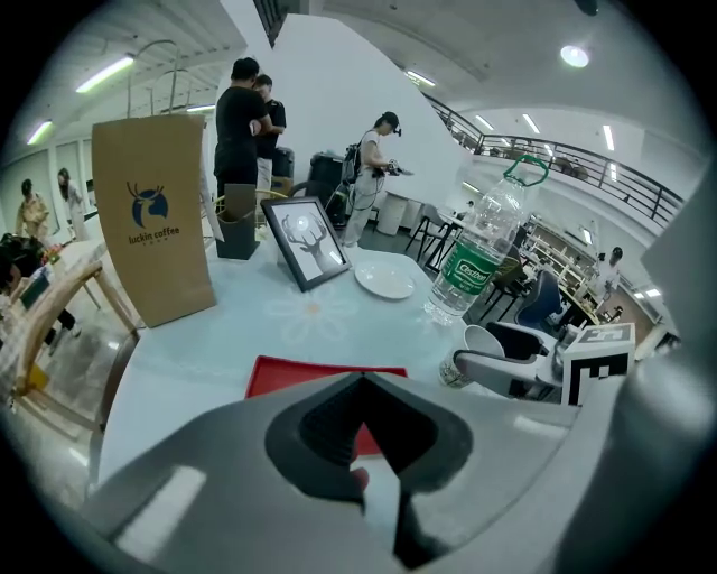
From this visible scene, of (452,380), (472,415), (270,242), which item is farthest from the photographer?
(270,242)

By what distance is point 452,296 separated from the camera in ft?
0.98

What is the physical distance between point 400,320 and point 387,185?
3.08m

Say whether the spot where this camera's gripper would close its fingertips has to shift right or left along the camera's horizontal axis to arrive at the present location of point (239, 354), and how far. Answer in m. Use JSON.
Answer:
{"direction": "left", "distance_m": 0.171}

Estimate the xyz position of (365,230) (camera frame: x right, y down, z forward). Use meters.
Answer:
(0.089, -1.044, 2.919)

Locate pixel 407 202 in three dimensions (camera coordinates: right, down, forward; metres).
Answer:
(0.829, -1.548, 2.774)

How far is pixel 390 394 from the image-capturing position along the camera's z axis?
0.08m

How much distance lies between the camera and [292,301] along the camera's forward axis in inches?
11.53

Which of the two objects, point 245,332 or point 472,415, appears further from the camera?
point 245,332

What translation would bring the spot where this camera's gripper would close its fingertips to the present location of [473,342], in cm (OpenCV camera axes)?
(16.6, 3.0, 11.7)

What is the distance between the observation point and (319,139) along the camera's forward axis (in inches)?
78.79

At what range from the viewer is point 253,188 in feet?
1.01

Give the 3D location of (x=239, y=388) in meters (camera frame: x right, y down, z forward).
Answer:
(-0.145, 0.119, 0.159)

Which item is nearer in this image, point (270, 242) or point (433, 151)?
point (270, 242)

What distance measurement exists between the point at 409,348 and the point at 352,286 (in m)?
0.17

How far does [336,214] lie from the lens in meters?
2.22

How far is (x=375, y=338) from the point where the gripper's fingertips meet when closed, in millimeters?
167

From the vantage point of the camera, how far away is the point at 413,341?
0.29m

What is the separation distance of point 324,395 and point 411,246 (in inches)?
117.26

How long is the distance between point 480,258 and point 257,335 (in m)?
0.37

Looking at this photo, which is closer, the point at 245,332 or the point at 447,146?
the point at 245,332

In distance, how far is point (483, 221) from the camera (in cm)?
23.0

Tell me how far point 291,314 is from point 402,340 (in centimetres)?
19.4

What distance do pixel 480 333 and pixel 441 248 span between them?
223.8 centimetres

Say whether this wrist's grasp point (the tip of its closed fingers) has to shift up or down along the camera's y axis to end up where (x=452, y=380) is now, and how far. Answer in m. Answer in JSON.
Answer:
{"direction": "down", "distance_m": 0.080}

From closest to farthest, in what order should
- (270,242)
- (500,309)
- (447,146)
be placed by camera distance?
1. (270,242)
2. (500,309)
3. (447,146)

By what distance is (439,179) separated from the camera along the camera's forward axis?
9.392 ft
